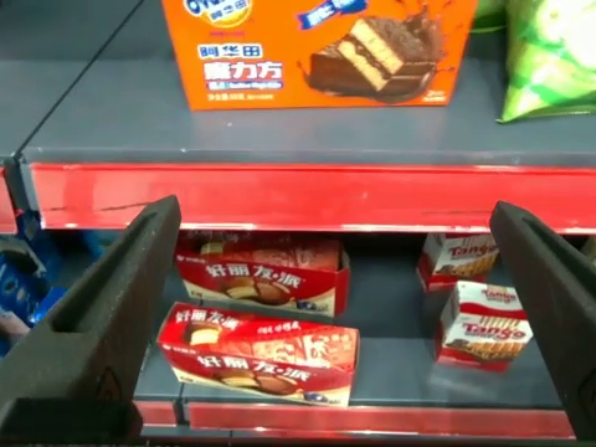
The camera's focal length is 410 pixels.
depth reading for pixel (328, 380)	49.6 cm.
camera depth of the orange box seen at (312, 50)	25.1 cm.
pixel (394, 421) depth (from camera)	55.4 cm.
